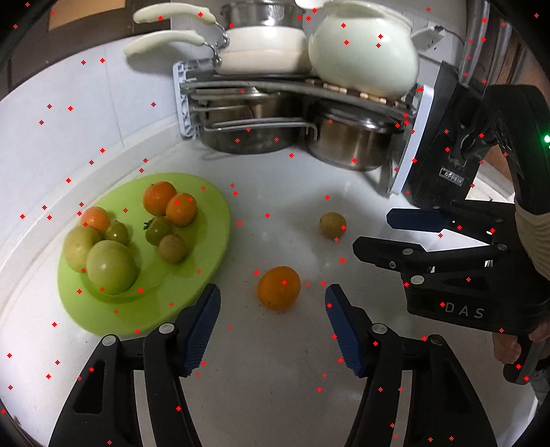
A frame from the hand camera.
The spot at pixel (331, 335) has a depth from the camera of 14.9 cm.
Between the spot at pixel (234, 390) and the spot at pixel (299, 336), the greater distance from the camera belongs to the spot at pixel (299, 336).
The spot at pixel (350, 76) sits 18.8 cm from the camera.
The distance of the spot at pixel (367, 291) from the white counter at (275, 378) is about 11.2 cm.
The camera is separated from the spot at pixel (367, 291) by 17.6 cm.
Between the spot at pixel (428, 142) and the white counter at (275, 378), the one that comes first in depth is the white counter at (275, 378).
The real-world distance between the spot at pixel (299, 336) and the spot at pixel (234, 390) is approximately 6.5 cm.
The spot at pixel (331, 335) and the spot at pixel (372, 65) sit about 28.1 cm from each other.
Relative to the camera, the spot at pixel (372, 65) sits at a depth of 16.4 cm.
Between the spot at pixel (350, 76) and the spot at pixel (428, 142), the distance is 14.5 cm.
